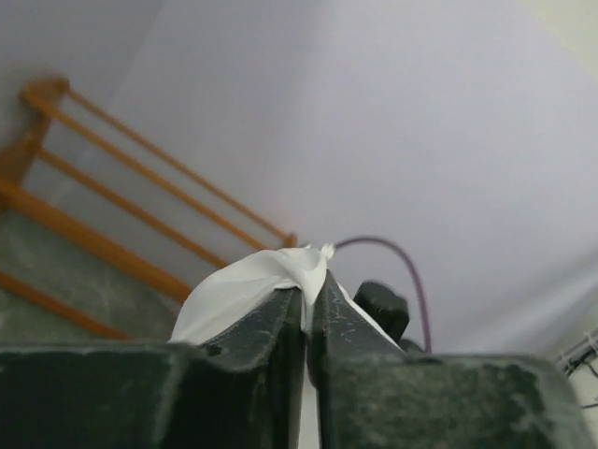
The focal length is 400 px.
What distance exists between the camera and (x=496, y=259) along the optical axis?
756 mm

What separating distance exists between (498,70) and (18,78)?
75.8 cm

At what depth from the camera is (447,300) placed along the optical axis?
0.804 metres

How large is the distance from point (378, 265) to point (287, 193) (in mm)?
236

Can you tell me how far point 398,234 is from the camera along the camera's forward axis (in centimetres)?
78.6

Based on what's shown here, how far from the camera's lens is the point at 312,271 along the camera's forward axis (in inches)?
5.15

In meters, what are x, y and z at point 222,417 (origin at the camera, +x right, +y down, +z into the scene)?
(-0.008, 0.020, 0.041)

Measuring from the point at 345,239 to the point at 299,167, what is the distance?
171 mm

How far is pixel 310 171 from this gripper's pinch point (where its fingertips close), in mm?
653

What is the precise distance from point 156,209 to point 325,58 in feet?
1.464

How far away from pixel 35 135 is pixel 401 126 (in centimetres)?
65.0

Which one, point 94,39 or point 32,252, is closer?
point 94,39

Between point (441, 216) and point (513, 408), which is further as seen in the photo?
point (441, 216)

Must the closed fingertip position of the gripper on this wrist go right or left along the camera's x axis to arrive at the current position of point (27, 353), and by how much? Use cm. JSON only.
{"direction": "left", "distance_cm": 2.8}

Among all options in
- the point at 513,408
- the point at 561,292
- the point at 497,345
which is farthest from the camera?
the point at 497,345

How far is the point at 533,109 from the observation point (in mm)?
666

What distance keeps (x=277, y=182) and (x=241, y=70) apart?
220 mm

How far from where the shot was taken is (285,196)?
81.9 centimetres

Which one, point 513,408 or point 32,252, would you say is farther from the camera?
point 32,252

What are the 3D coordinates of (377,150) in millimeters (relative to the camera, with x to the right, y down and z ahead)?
(149, -139, 748)

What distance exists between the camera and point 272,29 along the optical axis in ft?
2.392

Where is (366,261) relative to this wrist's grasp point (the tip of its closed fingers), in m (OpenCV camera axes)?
(0.135, 0.057, 0.669)

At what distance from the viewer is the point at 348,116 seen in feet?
2.436

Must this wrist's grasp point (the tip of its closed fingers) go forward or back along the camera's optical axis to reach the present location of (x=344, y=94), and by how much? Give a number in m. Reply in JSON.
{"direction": "forward", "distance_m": 0.584}

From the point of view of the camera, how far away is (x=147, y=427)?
31 mm

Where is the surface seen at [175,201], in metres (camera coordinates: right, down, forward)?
(-0.247, -0.046, 0.830)

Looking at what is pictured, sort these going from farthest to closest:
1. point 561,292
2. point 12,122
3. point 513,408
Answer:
point 561,292 → point 12,122 → point 513,408
